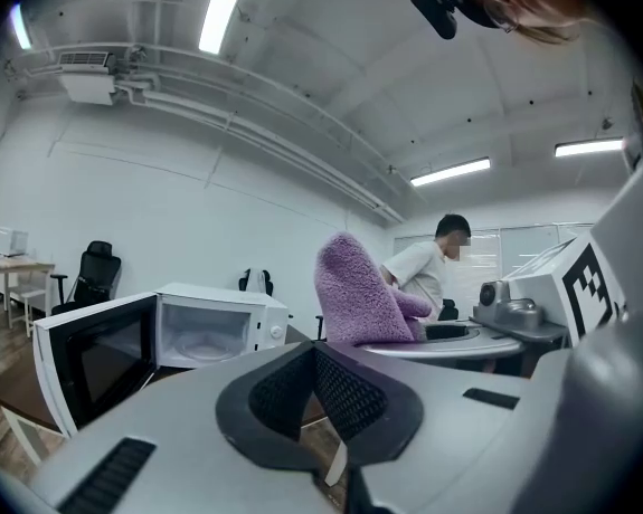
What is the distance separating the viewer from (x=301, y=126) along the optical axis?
2.27 metres

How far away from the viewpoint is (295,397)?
0.08 metres

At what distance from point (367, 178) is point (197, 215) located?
3.12 m

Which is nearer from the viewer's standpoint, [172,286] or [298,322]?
[172,286]

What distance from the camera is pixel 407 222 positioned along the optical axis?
143.81 inches

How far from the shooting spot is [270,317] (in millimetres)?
531

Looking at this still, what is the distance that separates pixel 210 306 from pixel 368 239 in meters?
3.57

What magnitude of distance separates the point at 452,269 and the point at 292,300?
297.0 cm

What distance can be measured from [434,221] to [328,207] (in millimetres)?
2271

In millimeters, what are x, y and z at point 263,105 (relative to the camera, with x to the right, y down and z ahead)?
(-722, -1981, 1694)

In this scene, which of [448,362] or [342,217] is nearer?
[448,362]

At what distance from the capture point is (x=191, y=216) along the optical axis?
173.4 centimetres

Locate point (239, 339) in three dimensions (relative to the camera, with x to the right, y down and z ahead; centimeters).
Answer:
(-33.6, 34.3, 61.4)

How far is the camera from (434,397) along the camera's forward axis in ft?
0.14

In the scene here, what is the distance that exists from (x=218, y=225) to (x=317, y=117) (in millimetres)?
2262

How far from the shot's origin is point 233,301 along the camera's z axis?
49.2 cm

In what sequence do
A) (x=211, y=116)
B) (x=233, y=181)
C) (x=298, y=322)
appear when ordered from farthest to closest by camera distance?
(x=298, y=322), (x=233, y=181), (x=211, y=116)

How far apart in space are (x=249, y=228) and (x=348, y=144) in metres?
2.19

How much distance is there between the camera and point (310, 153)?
2096 mm

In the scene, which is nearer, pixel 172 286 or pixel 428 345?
pixel 428 345

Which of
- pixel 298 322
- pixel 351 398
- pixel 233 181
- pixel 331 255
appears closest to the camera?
pixel 351 398

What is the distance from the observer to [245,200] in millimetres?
2160

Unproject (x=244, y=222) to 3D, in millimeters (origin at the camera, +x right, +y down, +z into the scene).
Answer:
(-1045, -470, 2142)
